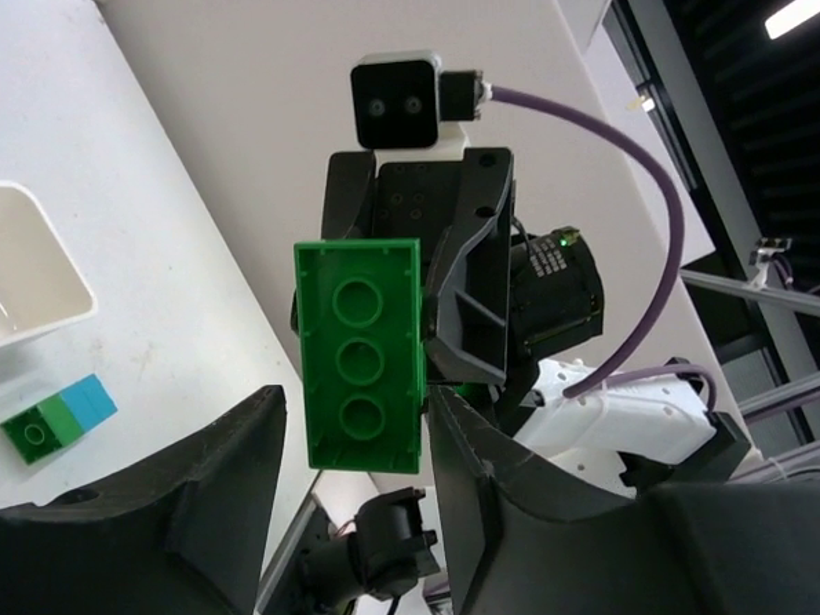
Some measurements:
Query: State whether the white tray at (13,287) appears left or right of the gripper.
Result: Left.
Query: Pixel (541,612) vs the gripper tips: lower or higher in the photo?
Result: Lower.
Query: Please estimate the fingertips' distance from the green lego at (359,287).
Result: 3.1 cm.
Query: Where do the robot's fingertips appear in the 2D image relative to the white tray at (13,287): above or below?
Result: Below.
